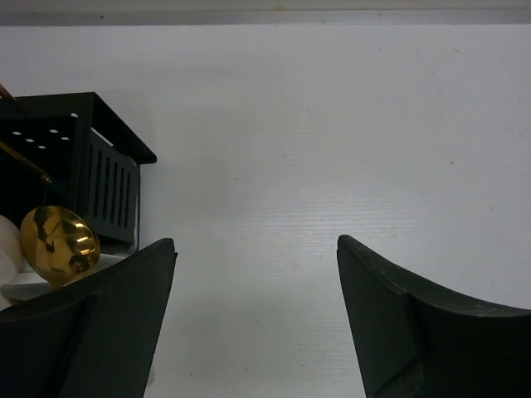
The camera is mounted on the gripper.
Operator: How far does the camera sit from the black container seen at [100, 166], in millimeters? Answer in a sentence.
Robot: The picture puts the black container seen at [100, 166] at a depth of 243 millimeters.
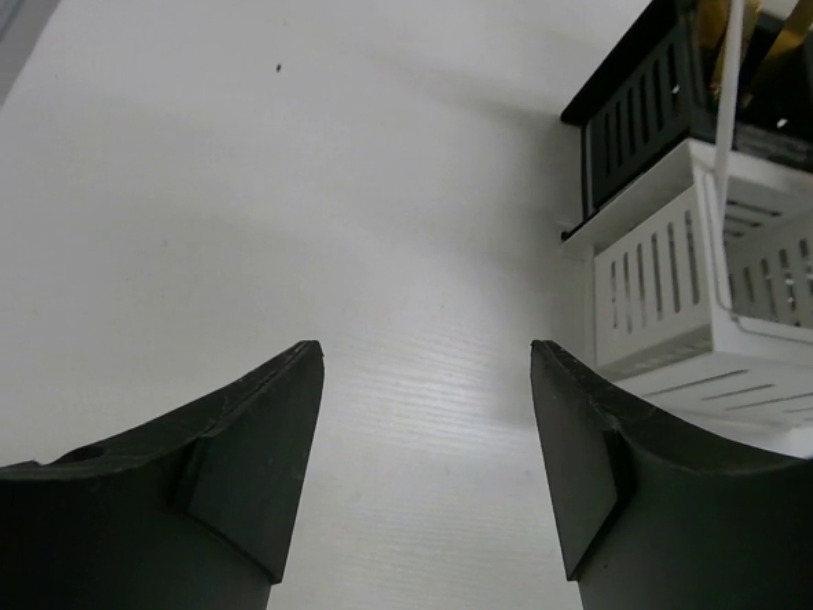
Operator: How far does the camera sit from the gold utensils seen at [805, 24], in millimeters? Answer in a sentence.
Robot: The picture puts the gold utensils seen at [805, 24] at a depth of 300 millimeters.
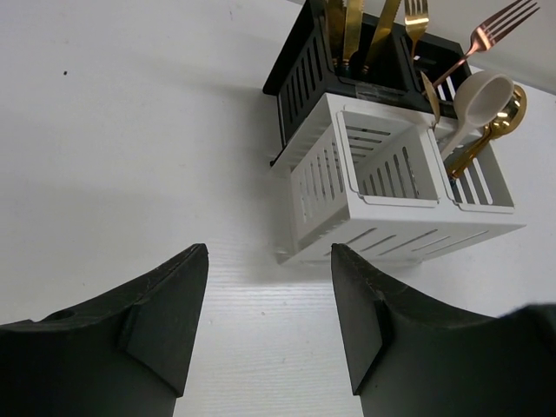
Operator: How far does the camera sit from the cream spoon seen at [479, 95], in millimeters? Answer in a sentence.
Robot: The picture puts the cream spoon seen at [479, 95] at a depth of 287 millimeters.
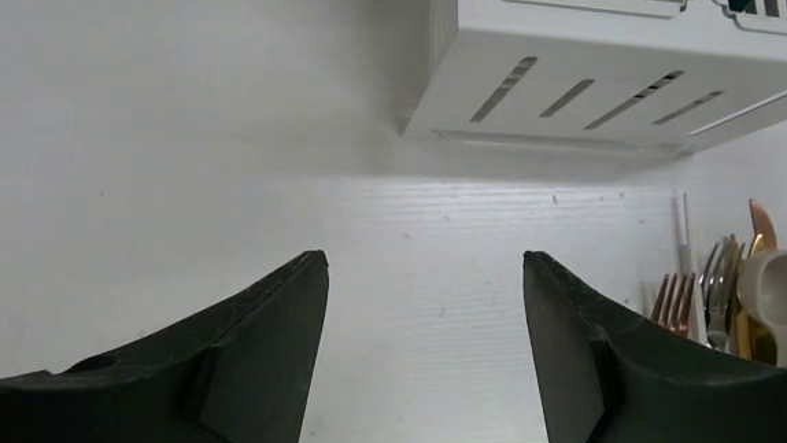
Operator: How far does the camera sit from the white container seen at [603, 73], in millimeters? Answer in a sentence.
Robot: The picture puts the white container seen at [603, 73] at a depth of 210 millimeters.
